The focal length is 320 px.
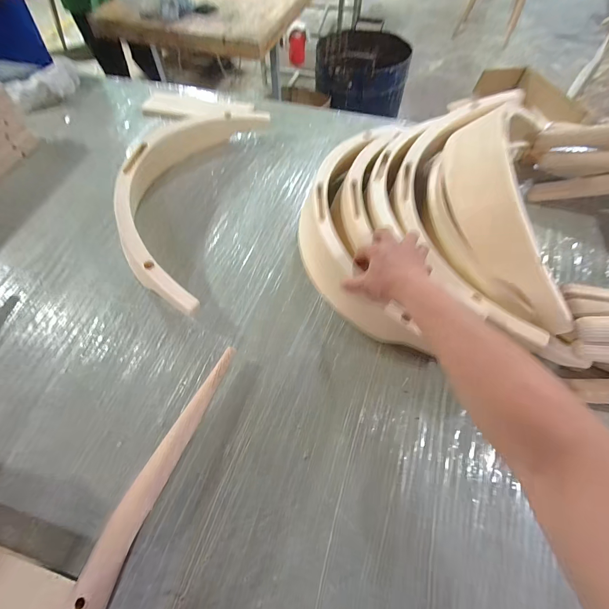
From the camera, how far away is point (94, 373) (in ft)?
1.560

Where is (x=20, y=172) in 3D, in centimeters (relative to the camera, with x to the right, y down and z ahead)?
(-64.9, -30.2, 72.5)

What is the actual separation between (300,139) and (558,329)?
0.652 m

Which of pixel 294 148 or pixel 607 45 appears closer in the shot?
pixel 294 148

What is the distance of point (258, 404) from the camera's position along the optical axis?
445 millimetres

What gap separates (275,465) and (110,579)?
20.2 cm

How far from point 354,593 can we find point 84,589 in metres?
0.281

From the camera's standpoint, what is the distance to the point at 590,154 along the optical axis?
0.621 m

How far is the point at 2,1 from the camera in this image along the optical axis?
36.88 inches

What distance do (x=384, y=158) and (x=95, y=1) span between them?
173.0 centimetres

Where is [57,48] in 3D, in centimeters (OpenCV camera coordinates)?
(-130.6, -135.8, 168.1)

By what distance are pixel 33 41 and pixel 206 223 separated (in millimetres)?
1096

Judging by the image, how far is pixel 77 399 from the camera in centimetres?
45.5

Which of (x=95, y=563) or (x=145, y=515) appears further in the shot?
(x=145, y=515)

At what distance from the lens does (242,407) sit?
44.3 cm

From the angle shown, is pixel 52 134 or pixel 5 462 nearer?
pixel 5 462

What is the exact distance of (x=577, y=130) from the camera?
1.971 feet

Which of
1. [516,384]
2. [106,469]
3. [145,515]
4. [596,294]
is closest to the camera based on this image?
[516,384]

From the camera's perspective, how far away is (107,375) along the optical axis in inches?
18.63

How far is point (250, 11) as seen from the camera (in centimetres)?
114.7

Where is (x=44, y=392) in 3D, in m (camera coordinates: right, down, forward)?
(-0.376, 0.127, 0.459)

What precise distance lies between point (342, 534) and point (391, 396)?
18.2 cm

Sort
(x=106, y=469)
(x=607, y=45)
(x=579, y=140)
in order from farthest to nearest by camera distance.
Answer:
(x=607, y=45), (x=579, y=140), (x=106, y=469)
